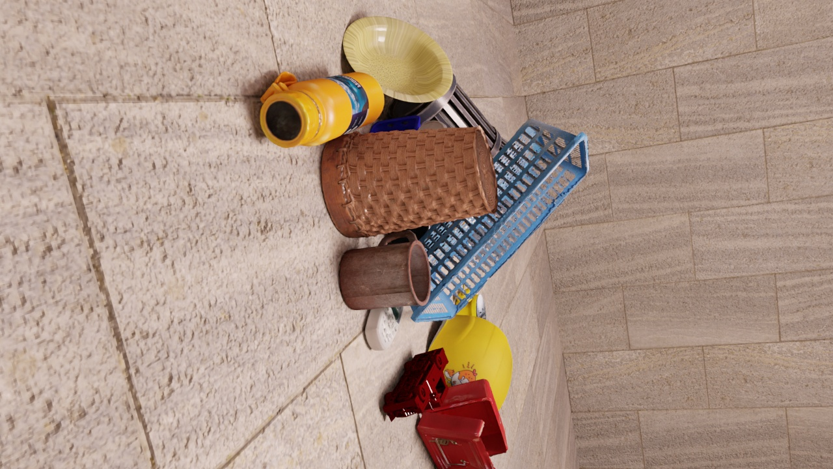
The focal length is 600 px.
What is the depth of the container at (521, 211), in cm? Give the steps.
Edge pixels: (585, 133), (415, 322)
True size across the line of sight ≈ 41.0 cm
Size in the image = √((585 - 415)² + (322 - 133)²) = 254 px
Distance = focal length · true size / size in the image = 600 · 41.0 / 254 = 96.9 cm
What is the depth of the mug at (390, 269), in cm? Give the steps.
Edge pixels: (338, 269), (430, 269)
True size across the line of sight ≈ 12.9 cm
Size in the image = 430 - 338 = 92 px
Distance = focal length · true size / size in the image = 600 · 12.9 / 92 = 84.1 cm
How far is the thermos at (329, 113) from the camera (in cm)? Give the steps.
Edge pixels: (260, 109), (382, 110)
True size across the line of sight ≈ 15.4 cm
Size in the image = √((382 - 260)² + (110 - 109)²) = 122 px
Distance = focal length · true size / size in the image = 600 · 15.4 / 122 = 75.7 cm
